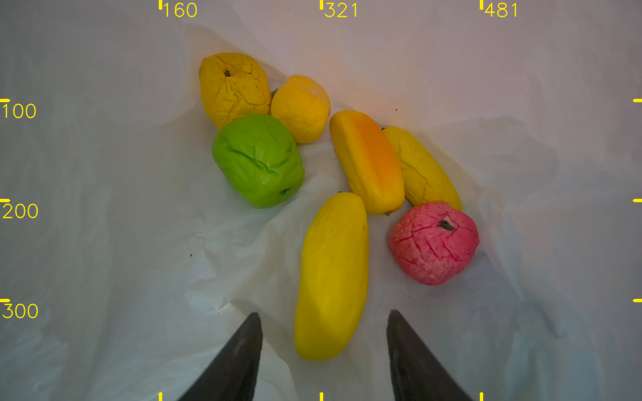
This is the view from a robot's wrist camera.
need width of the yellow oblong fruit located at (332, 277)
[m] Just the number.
0.051
